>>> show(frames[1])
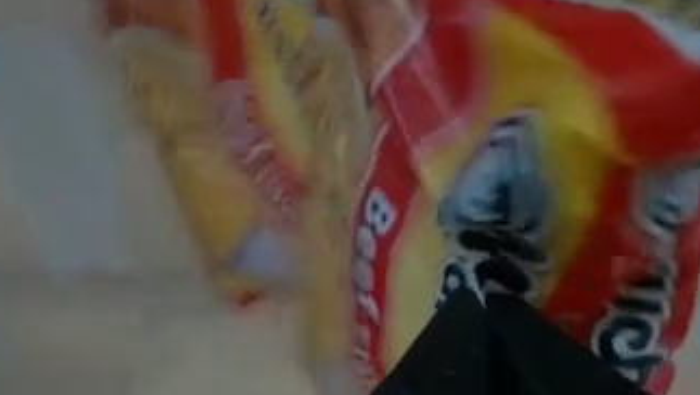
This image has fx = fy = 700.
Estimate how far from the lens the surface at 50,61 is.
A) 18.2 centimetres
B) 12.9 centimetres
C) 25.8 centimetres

C

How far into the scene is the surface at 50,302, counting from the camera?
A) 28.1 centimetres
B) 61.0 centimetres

A

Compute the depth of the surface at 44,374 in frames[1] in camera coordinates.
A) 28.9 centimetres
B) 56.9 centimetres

A

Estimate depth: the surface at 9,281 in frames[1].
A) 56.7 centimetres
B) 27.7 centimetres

B

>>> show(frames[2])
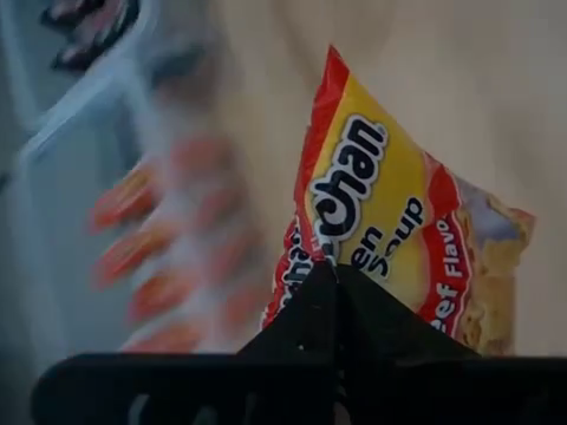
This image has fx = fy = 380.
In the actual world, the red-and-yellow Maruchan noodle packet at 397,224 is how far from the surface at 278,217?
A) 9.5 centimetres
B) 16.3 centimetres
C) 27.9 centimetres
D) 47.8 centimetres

C

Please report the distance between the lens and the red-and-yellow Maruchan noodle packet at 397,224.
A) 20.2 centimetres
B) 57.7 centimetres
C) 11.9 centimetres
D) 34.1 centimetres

C

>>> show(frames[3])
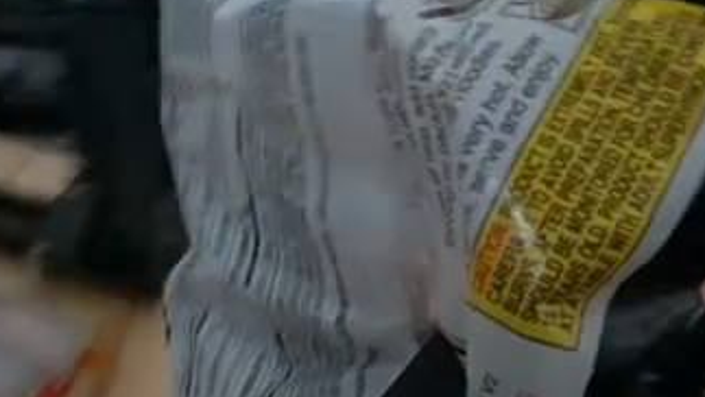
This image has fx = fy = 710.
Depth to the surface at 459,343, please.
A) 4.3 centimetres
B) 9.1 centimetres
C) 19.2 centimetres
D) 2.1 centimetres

B

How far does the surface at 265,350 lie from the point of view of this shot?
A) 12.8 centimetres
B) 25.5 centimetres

A

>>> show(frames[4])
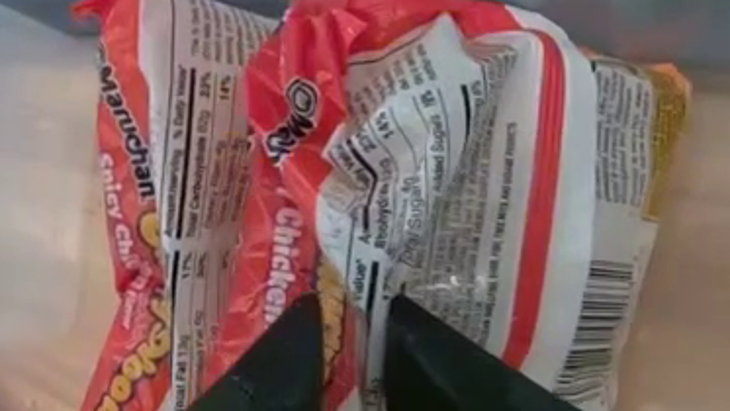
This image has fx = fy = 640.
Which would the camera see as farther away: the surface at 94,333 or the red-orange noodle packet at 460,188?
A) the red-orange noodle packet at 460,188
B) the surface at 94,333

B

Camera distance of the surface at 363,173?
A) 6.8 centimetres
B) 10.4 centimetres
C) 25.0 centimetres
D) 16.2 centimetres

B

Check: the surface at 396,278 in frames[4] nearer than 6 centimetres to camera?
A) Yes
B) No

B

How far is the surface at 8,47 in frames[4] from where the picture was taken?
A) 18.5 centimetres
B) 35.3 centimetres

B

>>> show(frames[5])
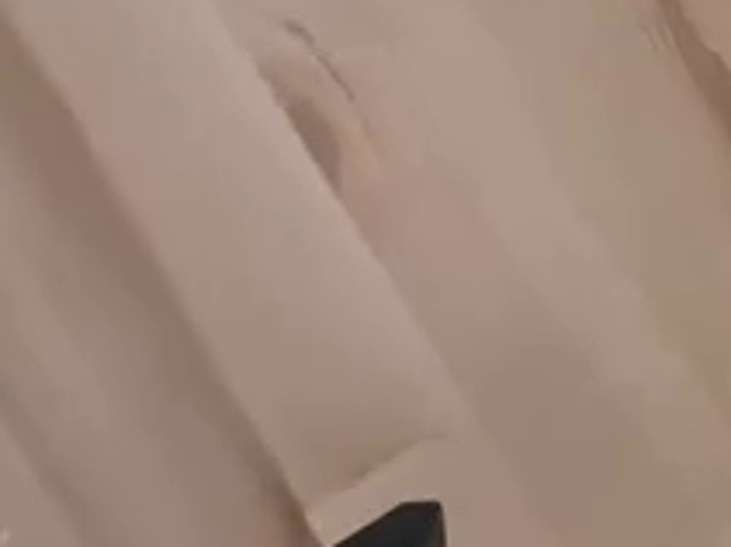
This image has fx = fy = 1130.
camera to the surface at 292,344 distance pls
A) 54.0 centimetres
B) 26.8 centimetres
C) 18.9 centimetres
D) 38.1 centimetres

B

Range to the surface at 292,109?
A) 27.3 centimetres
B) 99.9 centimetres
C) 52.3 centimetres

A

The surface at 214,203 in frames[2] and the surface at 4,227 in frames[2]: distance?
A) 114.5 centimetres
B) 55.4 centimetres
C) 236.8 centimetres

C

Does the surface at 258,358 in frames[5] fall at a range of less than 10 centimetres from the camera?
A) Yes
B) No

B

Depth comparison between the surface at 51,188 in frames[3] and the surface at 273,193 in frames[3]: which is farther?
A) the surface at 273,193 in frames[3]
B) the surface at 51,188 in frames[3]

B

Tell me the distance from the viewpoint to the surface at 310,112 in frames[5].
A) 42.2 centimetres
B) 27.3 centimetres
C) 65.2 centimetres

B

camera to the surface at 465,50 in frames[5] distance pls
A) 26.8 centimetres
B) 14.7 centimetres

A

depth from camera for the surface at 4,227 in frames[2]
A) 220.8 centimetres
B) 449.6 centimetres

A

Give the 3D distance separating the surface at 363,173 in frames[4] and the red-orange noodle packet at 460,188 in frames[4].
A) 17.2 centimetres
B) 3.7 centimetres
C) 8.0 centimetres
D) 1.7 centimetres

D

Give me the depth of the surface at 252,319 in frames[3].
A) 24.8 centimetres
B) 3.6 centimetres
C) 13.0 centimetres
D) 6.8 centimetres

C

